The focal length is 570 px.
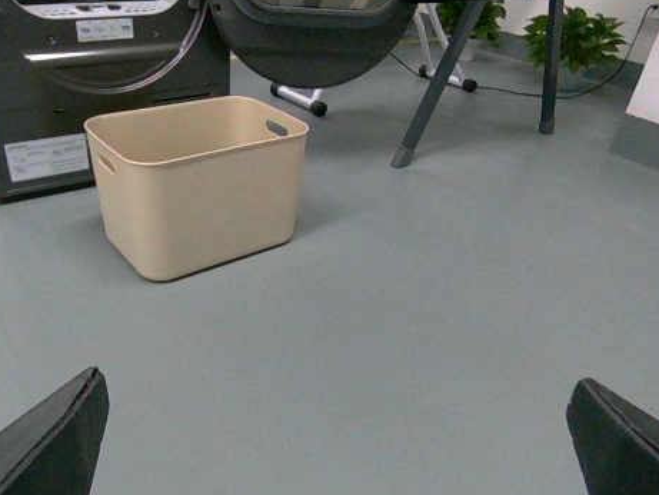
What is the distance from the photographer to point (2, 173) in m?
1.19

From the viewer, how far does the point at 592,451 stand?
0.308ft

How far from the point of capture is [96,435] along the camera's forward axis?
92 millimetres

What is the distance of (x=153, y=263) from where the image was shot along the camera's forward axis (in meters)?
1.03

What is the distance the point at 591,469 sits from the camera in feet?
0.32

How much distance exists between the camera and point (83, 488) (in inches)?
3.41

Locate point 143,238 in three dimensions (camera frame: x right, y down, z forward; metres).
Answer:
(-0.332, -0.017, 1.001)

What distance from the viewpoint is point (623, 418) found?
0.294 ft

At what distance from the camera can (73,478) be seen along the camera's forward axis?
0.271ft

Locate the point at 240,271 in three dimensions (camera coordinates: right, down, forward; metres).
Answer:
(-0.176, 0.047, 1.121)

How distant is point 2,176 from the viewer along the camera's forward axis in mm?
1187

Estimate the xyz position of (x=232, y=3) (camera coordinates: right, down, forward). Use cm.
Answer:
(-21.3, -52.9, 126.0)
